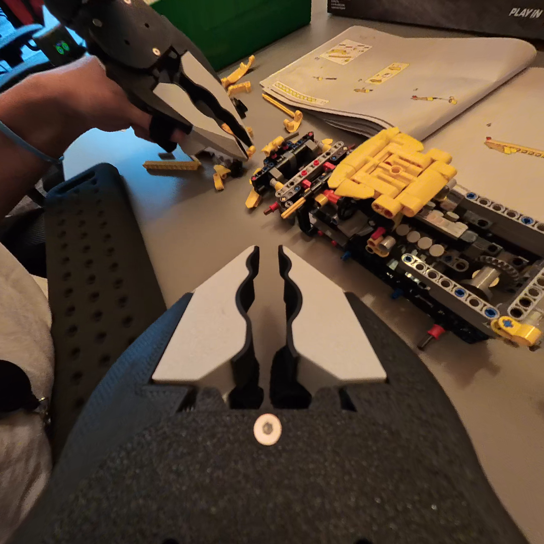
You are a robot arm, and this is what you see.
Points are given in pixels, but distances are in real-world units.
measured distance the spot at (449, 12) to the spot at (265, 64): 10.2 in.
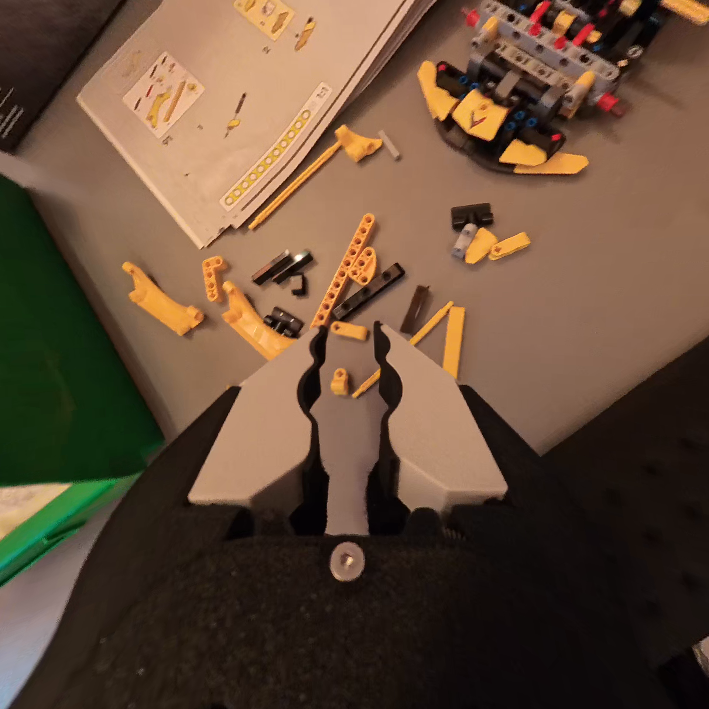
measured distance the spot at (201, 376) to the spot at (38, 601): 8.3 in.
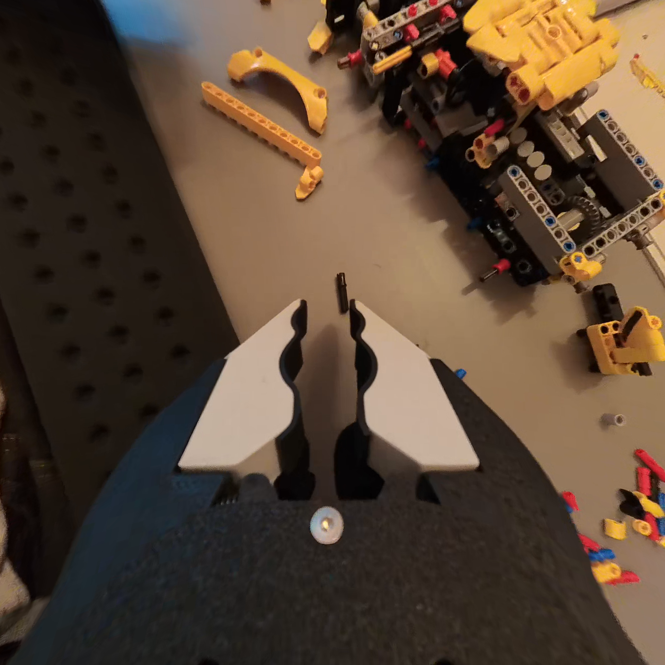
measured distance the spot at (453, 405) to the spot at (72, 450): 6.8 in.
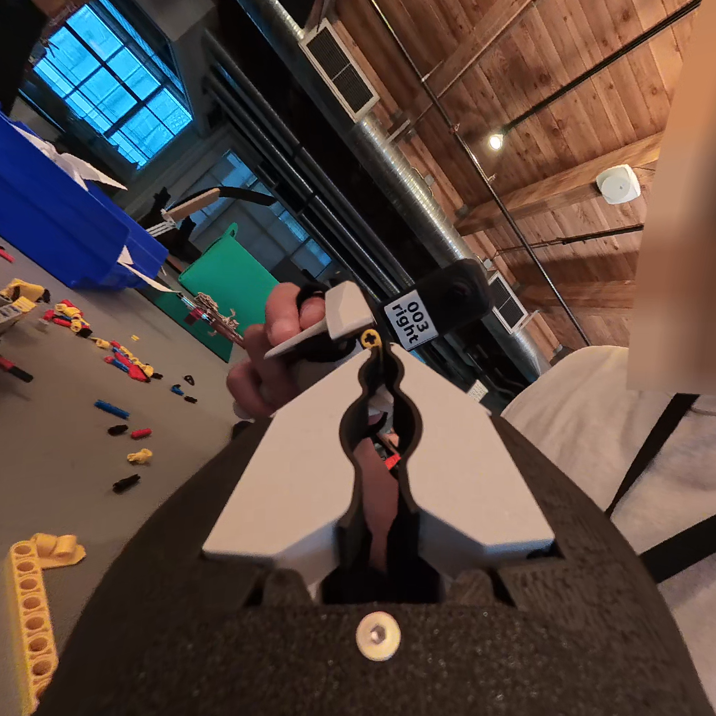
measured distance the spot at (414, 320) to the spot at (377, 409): 4.6 in.
